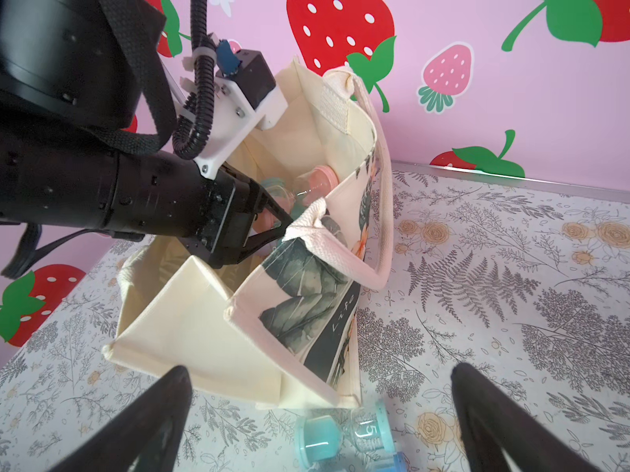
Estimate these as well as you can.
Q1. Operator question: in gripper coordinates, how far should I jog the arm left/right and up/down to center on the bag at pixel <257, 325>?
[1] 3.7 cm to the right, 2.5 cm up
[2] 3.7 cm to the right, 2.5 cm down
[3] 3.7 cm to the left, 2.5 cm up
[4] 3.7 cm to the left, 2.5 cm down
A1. [4] 3.7 cm to the left, 2.5 cm down

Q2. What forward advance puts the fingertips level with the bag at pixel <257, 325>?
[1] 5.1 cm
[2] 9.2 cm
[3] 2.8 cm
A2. [1] 5.1 cm

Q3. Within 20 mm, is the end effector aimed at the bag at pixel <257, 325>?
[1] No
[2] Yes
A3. [1] No

